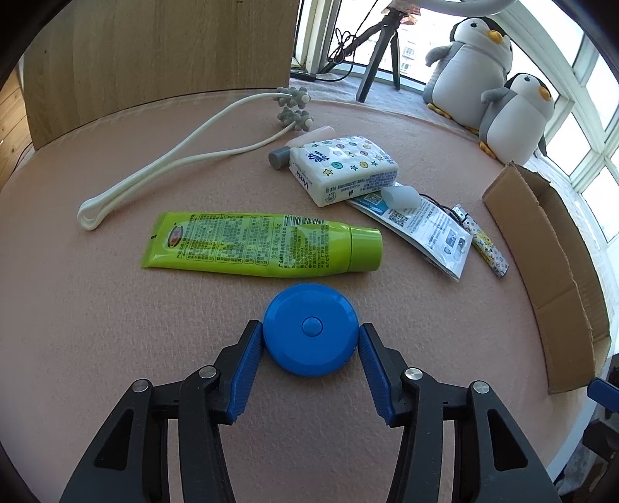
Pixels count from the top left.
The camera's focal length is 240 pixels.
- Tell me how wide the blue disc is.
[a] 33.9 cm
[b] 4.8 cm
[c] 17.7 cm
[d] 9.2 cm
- [b] 4.8 cm
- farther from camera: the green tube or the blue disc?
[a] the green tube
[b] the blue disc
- [a] the green tube
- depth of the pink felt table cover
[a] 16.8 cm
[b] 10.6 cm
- [b] 10.6 cm
